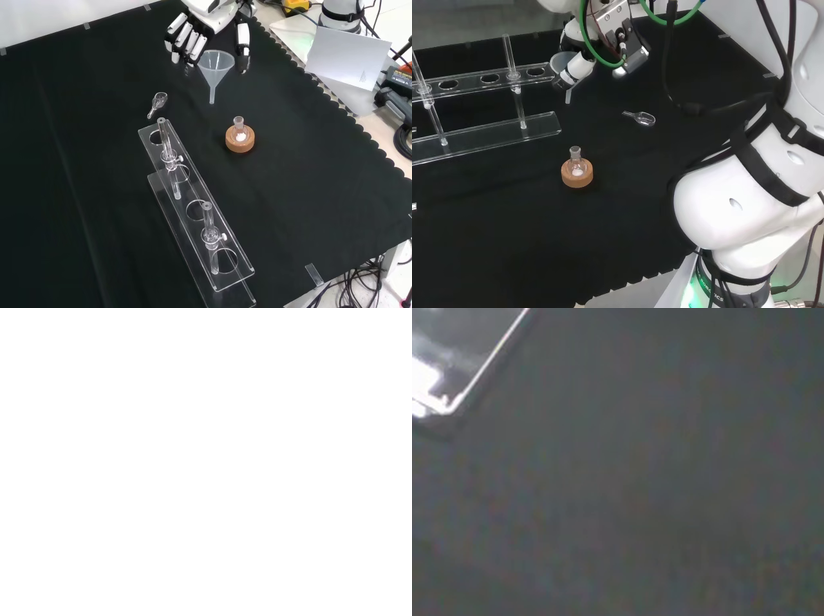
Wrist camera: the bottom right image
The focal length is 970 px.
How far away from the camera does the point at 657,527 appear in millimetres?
402

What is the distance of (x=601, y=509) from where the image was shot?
0.400 m

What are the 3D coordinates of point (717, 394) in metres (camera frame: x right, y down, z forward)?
(0.046, -0.031, 0.455)

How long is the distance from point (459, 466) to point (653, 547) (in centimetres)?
8.5

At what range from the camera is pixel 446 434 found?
399mm

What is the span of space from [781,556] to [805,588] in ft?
0.052

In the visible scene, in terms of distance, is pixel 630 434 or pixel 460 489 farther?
pixel 630 434

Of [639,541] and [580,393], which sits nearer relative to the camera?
[639,541]

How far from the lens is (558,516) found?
0.392 m

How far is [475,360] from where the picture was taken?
0.424 metres

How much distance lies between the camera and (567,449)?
1.353ft

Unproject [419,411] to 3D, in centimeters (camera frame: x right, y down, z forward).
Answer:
(-8.3, -2.1, 40.1)

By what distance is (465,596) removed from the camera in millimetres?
360

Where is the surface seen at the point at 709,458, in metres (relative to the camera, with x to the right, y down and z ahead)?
(0.040, -0.001, 0.431)

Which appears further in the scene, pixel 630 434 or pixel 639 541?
pixel 630 434

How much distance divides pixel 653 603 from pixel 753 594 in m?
0.043

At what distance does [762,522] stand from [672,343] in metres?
0.101

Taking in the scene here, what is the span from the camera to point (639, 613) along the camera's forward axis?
0.377 m

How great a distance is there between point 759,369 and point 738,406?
1.12 inches

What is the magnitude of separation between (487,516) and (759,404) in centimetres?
14.8

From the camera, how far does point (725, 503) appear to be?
1.375 ft
